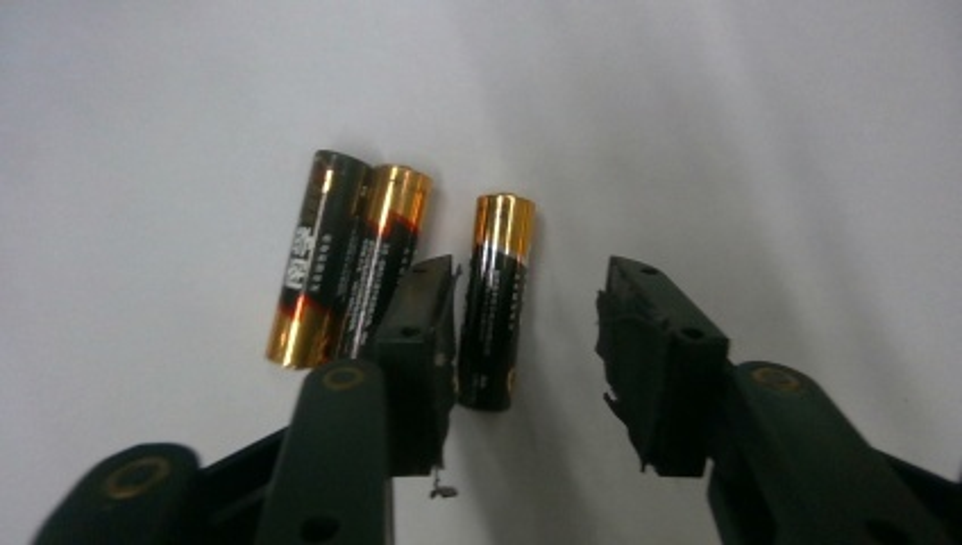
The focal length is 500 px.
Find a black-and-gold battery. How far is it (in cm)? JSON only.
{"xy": [395, 207], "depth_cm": 11.2}
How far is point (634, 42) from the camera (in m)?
0.129
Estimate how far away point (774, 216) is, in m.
0.129
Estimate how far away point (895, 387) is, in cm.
12.9
